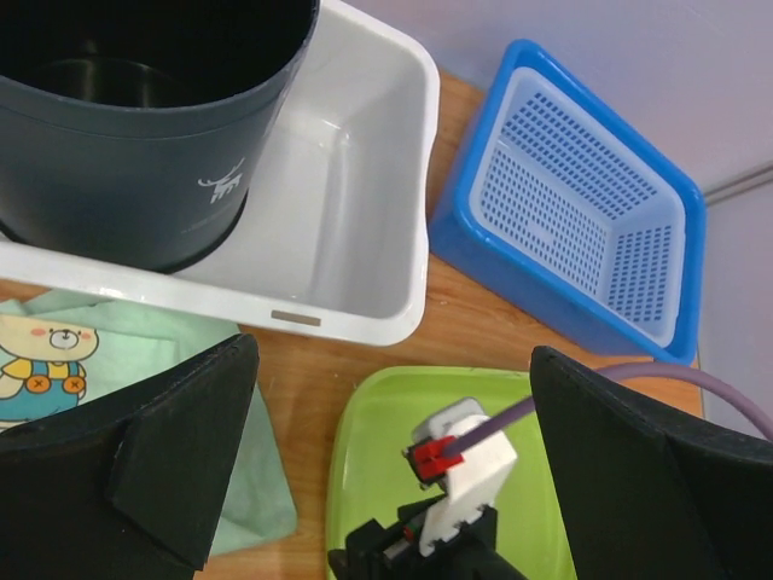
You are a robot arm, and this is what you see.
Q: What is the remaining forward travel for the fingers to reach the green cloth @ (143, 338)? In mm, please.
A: 154 millimetres
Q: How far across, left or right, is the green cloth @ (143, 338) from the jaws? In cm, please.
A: 22.9 centimetres left
